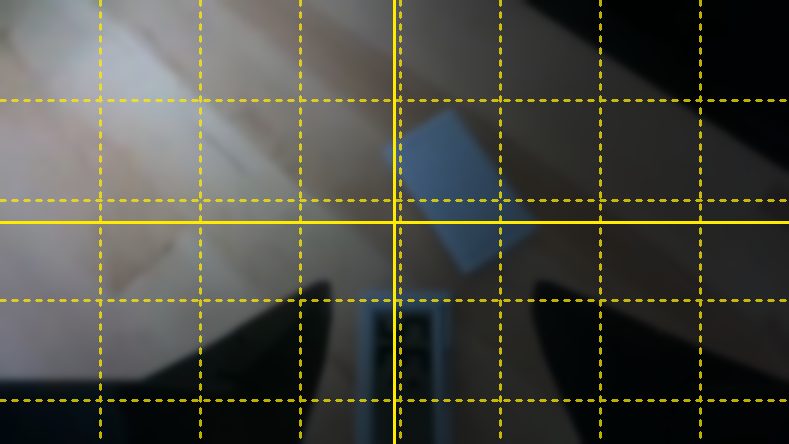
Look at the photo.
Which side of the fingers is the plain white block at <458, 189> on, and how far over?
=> right 1.3 centimeters
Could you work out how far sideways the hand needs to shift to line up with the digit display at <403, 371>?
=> left 0.8 centimeters
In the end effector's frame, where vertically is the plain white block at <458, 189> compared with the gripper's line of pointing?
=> up 1.6 centimeters
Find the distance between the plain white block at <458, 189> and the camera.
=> 15.5 centimeters
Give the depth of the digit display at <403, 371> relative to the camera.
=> 14.5 centimeters
